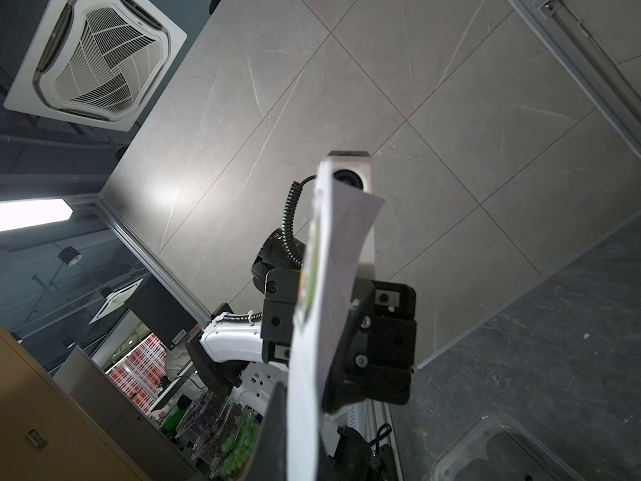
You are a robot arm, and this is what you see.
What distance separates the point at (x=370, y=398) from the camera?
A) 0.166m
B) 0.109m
A) 0.166m
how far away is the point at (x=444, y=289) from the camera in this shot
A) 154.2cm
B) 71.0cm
B) 71.0cm
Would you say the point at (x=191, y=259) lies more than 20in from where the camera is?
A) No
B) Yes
B) Yes
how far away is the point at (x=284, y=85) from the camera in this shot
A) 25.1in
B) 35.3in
A) 25.1in
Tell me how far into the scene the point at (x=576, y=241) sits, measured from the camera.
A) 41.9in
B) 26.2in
B) 26.2in
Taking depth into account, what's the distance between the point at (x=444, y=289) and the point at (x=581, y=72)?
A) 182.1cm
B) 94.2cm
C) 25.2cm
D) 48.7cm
D) 48.7cm
